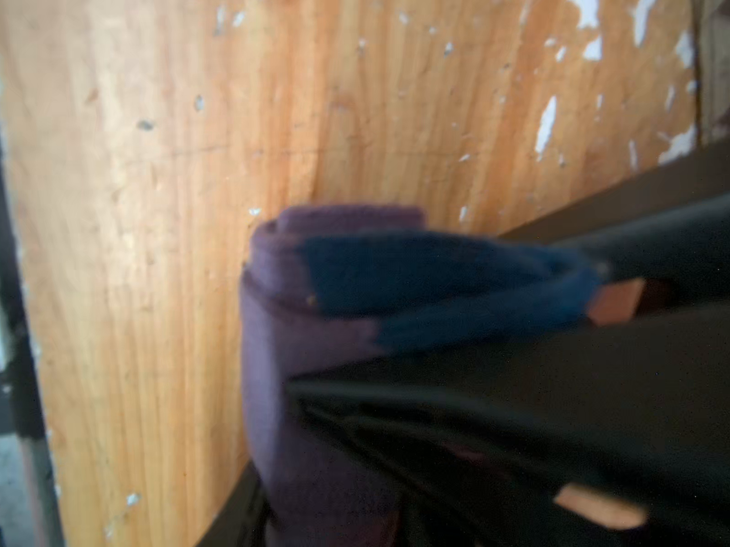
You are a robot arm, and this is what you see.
### From where this photo was taken, how far away is the spot at pixel (x=89, y=102)? Answer in a sentence.
Seen from the camera, the spot at pixel (x=89, y=102) lies at a depth of 5.9 cm.

### For this image, is the spot at pixel (x=221, y=307) less than 20 cm away from the camera? Return a boolean.
True

### depth from camera for the spot at pixel (x=92, y=112)
Answer in a sentence.
Relative to the camera, the spot at pixel (x=92, y=112) sits at a depth of 6.0 cm.

### How far apart, point to point, are the spot at pixel (x=89, y=353) and the spot at pixel (x=89, y=102)? Answer in a sentence.
A string stretched from the spot at pixel (x=89, y=353) to the spot at pixel (x=89, y=102) would measure 5.8 cm.

### Range to the spot at pixel (x=89, y=353)? Tell me briefly.
The depth of the spot at pixel (x=89, y=353) is 7.4 cm.

